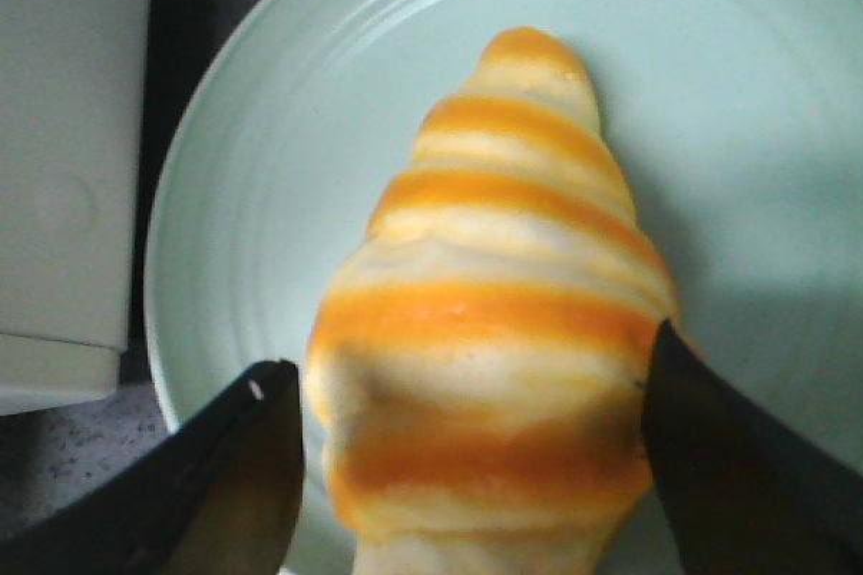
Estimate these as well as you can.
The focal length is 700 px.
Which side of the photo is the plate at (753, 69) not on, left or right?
left
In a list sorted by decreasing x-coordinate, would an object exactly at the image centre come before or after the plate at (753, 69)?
after
